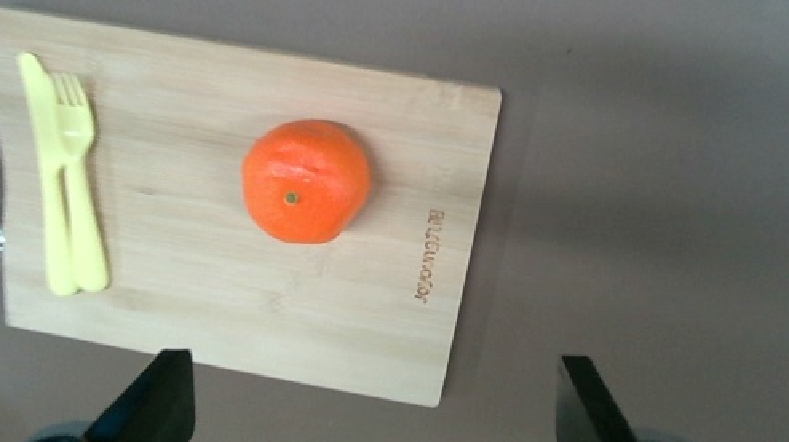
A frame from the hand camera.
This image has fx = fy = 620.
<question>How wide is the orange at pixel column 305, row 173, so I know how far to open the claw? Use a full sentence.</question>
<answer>To fit around the orange at pixel column 305, row 173, the fingers should spread 2.9 inches.</answer>
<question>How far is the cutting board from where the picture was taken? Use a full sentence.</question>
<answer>In this image, the depth of the cutting board is roughly 17.2 inches.</answer>
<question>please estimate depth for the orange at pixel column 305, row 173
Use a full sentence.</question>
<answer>Seen from the camera, the orange at pixel column 305, row 173 lies at a depth of 13.7 inches.</answer>
